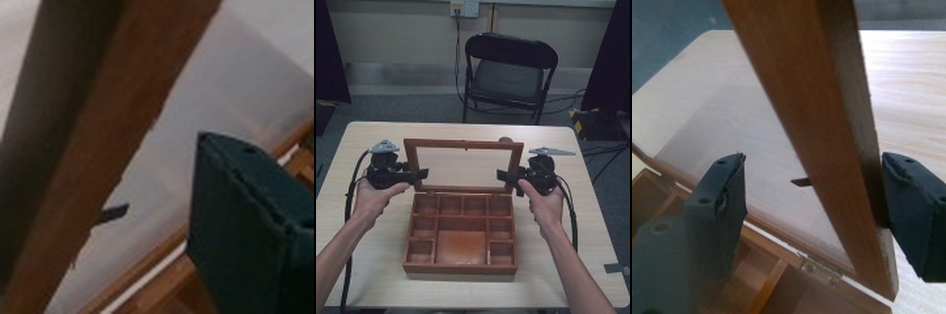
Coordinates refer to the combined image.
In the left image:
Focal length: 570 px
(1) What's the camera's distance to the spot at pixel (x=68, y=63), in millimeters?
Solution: Looks like 52 millimeters.
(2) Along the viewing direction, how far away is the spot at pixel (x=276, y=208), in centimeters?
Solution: About 7.9 centimeters from the camera.
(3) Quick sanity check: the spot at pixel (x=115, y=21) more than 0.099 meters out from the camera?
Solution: no
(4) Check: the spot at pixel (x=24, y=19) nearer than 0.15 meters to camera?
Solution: no
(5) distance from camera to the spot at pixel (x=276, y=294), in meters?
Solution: About 0.076 meters from the camera.
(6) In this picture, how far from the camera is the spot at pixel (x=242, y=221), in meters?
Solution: I'd estimate 0.085 meters.
